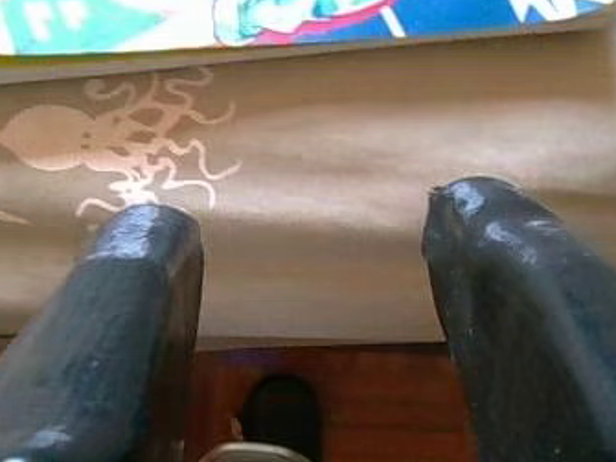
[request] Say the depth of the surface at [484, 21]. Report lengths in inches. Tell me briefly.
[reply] Close to 9.0 inches.
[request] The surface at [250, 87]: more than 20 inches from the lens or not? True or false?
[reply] false
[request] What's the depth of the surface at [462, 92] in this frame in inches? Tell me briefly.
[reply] That's 9.3 inches.
